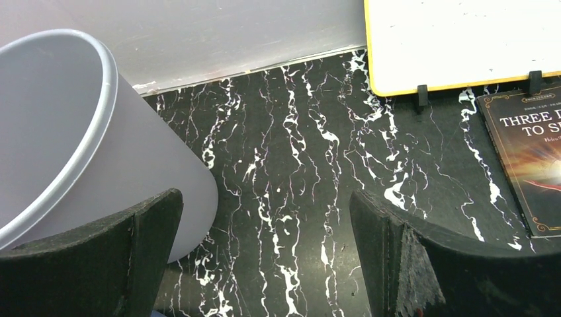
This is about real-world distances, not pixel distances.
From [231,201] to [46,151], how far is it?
0.853 feet

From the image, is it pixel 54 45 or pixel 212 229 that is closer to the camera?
pixel 54 45

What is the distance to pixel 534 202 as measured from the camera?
0.354m

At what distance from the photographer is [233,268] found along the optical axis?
424 mm

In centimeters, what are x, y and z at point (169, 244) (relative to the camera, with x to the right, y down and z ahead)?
(-5.2, 3.8, 13.3)

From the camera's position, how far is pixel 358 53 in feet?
1.742

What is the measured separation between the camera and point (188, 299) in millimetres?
422

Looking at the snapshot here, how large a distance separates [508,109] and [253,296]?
1.480ft

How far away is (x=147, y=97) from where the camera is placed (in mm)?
626

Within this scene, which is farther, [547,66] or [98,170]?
[547,66]

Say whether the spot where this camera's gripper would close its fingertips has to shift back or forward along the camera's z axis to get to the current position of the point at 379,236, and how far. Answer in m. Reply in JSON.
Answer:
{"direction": "back", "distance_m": 0.040}

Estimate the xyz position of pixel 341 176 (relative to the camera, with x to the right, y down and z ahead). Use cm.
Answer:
(9.2, 2.2, 44.2)

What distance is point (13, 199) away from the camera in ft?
1.138

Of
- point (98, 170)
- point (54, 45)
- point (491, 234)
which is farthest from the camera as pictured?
point (491, 234)

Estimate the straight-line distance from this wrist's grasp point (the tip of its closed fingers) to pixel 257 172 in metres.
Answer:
0.332

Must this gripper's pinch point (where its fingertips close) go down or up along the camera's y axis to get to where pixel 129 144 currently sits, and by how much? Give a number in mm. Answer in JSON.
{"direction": "up", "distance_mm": 34}

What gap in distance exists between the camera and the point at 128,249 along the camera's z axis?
94 millimetres

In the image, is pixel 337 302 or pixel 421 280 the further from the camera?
pixel 337 302

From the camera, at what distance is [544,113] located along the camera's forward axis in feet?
1.289

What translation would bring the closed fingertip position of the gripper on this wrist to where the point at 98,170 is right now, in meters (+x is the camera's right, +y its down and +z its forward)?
(-0.144, -0.009, 0.089)

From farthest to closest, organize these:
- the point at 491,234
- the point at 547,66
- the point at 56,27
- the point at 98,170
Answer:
1. the point at 56,27
2. the point at 547,66
3. the point at 491,234
4. the point at 98,170

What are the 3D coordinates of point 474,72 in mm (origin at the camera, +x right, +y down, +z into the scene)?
(283, -130, 416)

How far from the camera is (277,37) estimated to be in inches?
21.19

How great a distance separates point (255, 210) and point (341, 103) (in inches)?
9.15

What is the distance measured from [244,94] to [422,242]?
0.516 metres

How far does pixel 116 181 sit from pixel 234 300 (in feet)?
0.801

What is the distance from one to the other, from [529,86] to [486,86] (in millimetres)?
54
